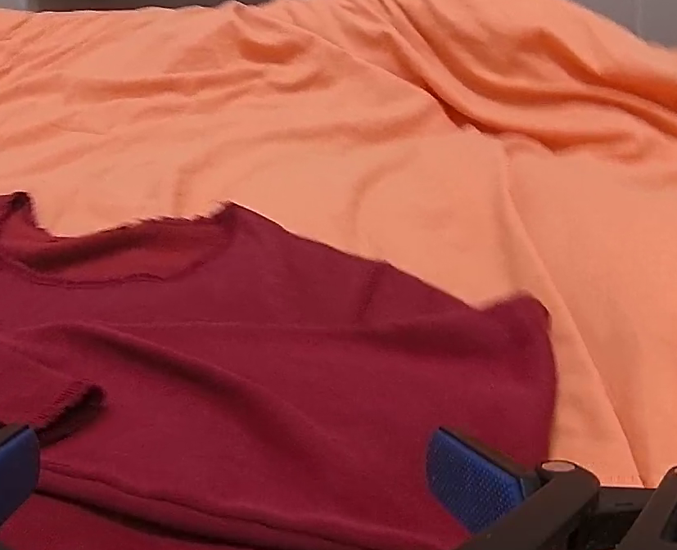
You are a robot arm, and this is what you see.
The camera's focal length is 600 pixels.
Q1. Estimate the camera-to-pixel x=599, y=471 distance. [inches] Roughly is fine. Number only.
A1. 8

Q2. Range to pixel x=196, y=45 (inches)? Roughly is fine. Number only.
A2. 31

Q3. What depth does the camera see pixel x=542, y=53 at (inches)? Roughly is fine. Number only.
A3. 25

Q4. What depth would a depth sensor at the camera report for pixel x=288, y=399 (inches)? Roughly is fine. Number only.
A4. 9

